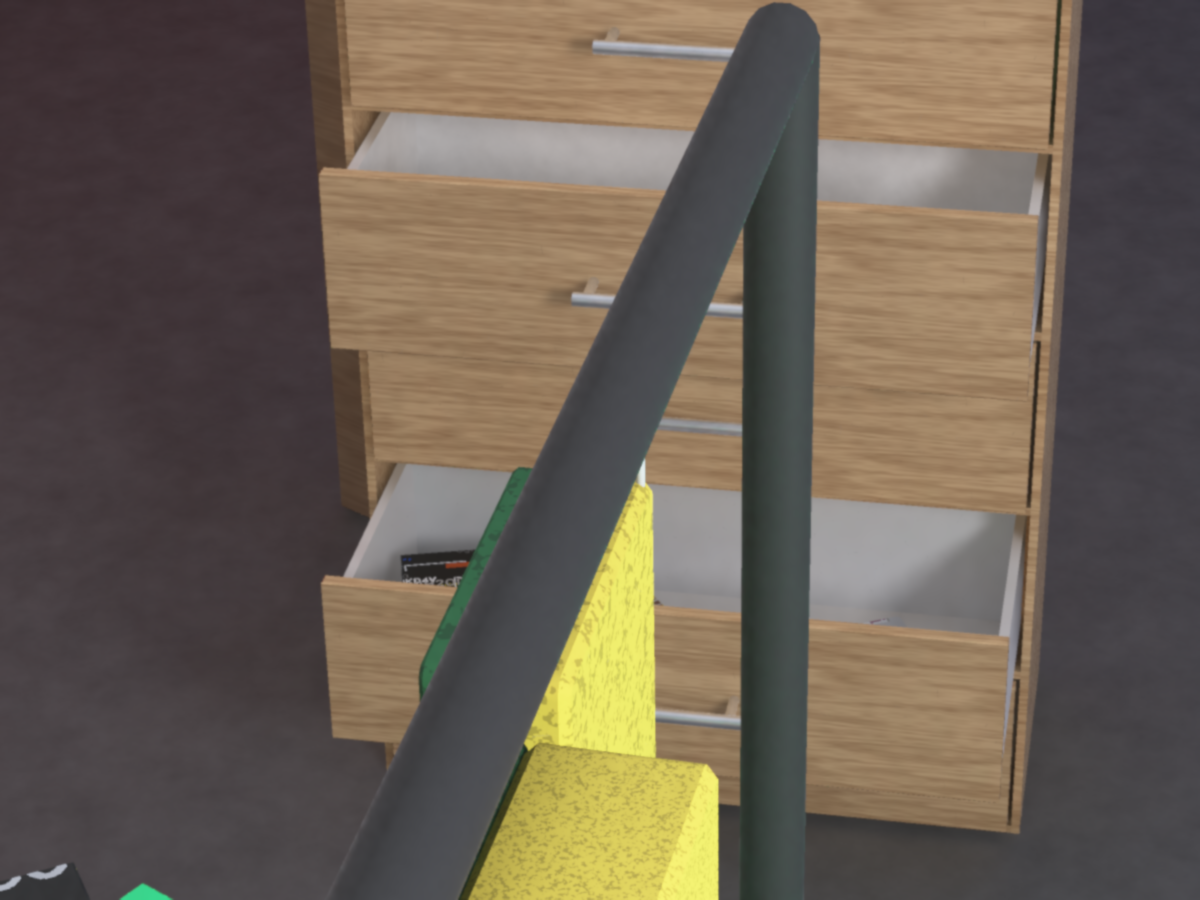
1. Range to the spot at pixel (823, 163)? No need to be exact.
251 cm
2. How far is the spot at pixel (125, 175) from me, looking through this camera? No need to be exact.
379 cm
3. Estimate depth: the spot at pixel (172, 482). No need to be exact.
317 cm
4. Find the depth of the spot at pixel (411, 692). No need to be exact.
246 cm
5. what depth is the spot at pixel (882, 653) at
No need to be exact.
235 cm
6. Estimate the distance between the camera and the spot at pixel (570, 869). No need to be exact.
48 cm
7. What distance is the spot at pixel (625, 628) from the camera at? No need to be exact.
59 cm
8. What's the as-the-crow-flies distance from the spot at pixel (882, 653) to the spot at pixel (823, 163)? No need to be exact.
42 cm
